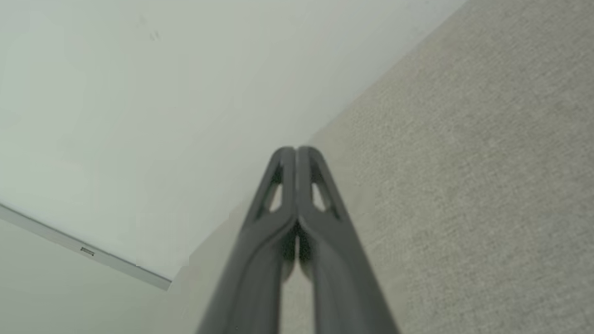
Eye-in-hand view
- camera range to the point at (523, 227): 20.8 cm.
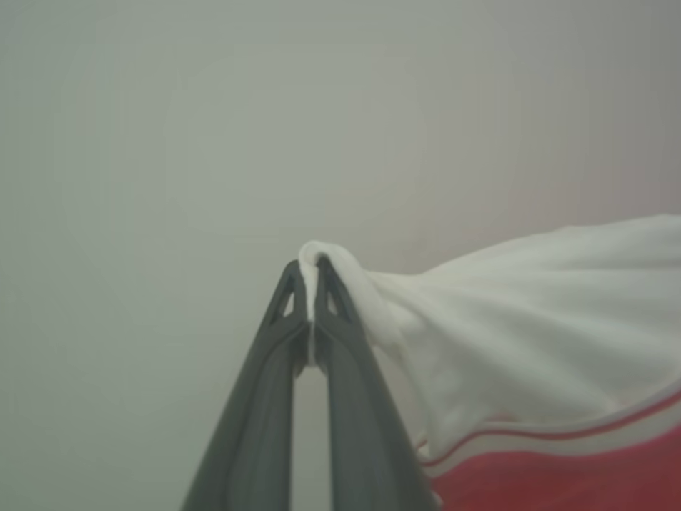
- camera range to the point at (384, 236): 38.7 cm.
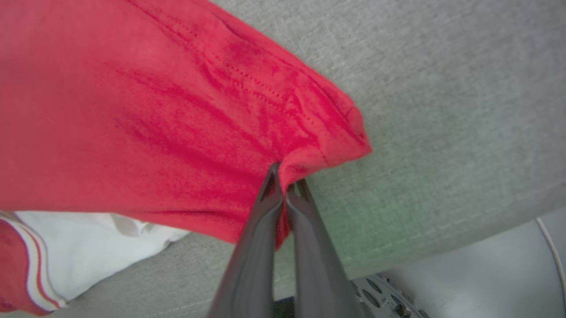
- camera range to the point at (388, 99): 8.5 cm.
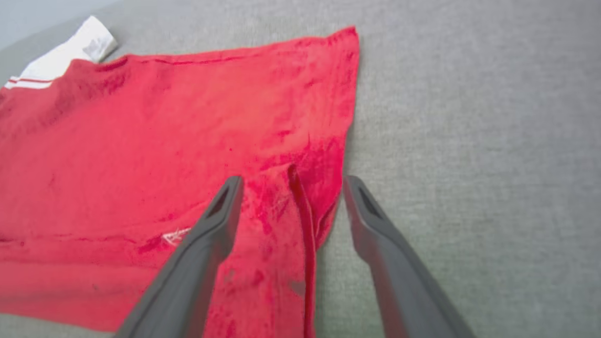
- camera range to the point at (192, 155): 17.2 cm.
